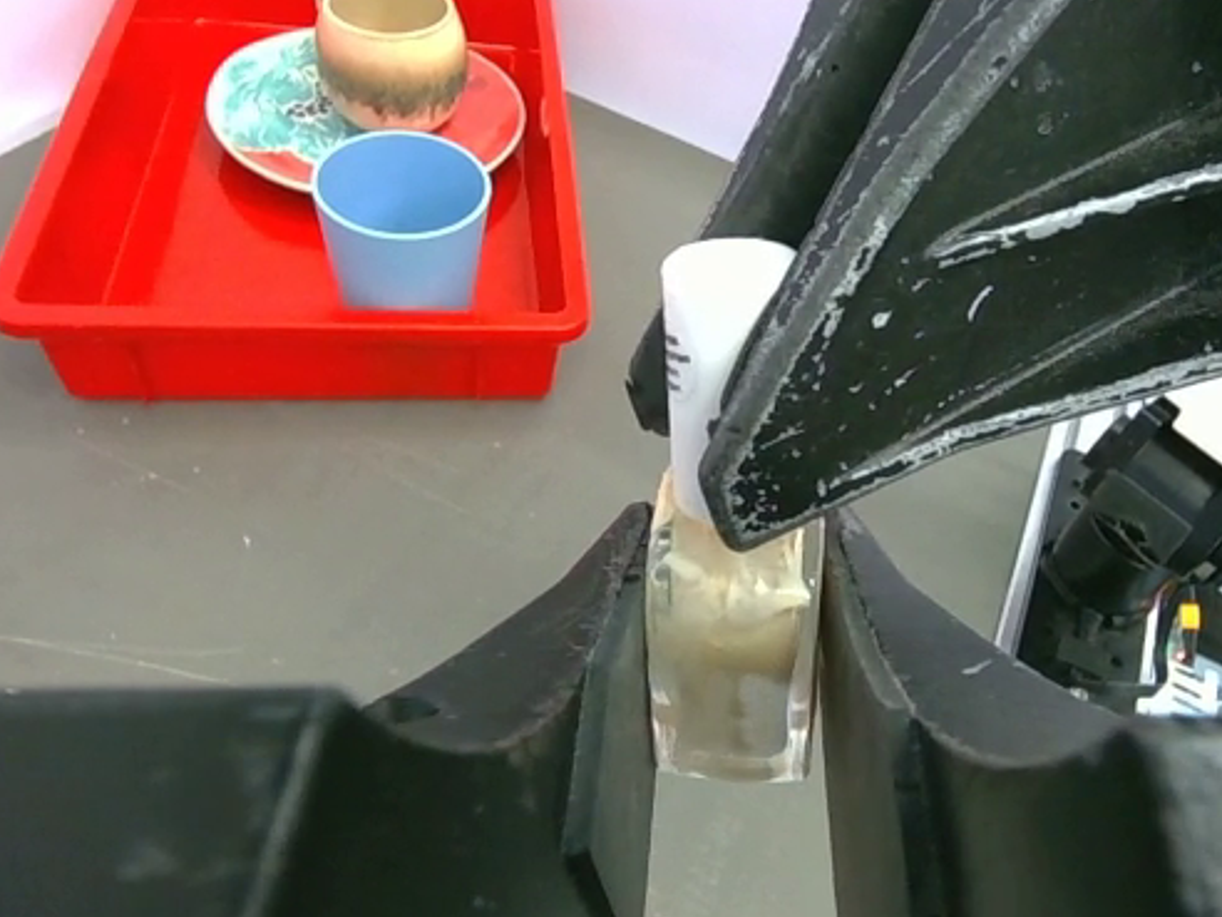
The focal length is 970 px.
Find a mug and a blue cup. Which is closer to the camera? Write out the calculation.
Mug: pixel (391, 38), depth ≈ 63.7 cm
Blue cup: pixel (403, 195), depth ≈ 53.9 cm
Comparison: 53.9 < 63.7
Closer: blue cup
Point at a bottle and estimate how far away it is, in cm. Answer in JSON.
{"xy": [733, 617], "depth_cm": 11.2}
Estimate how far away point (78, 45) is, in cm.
70.7
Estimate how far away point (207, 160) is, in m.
0.671
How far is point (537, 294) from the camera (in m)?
0.637
